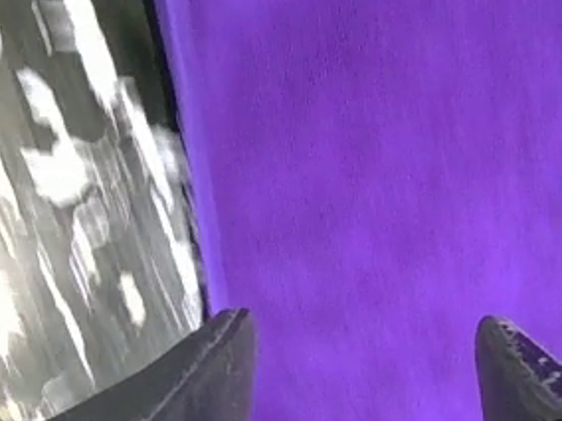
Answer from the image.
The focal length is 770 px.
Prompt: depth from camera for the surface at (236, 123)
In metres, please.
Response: approximately 0.242m

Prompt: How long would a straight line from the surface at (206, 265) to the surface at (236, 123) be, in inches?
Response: approximately 1.9in

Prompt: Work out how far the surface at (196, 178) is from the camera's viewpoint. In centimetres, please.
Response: approximately 24.4cm

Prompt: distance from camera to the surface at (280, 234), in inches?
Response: approximately 10.1in

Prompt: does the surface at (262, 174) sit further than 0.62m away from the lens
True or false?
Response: false

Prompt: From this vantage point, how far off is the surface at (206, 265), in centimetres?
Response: approximately 25.5cm

